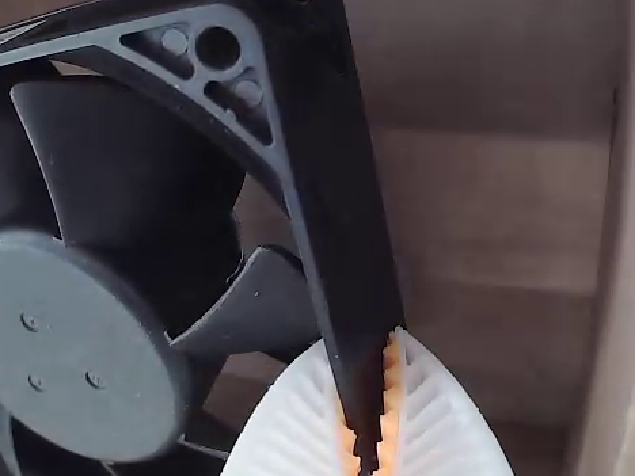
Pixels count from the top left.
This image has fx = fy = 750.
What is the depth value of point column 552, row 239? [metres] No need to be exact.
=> 0.16 metres
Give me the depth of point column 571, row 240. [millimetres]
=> 155 millimetres
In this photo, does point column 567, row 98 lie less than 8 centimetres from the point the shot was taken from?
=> no
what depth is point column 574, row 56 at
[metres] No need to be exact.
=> 0.14 metres
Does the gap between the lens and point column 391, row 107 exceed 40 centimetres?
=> no
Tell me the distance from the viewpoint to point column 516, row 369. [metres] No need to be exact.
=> 0.17 metres
